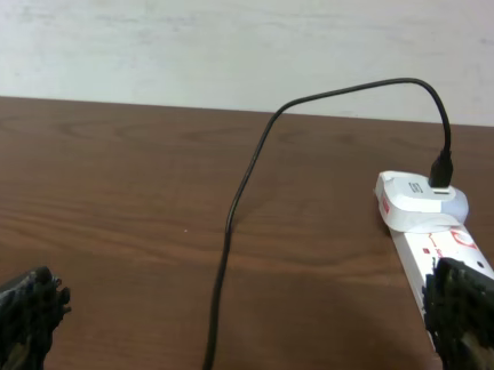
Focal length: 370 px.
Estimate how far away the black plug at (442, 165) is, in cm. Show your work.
Real span ~ 3.3 cm
Endpoints: (438, 187), (445, 150)
Apparent span = sqrt((445 - 438)**2 + (187 - 150)**2) = 38 px
Depth = focal length * real span / apparent span = 370 * 3.3 / 38 = 32.1 cm
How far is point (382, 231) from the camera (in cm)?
36.1
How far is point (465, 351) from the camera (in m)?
0.083
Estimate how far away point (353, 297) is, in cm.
29.5
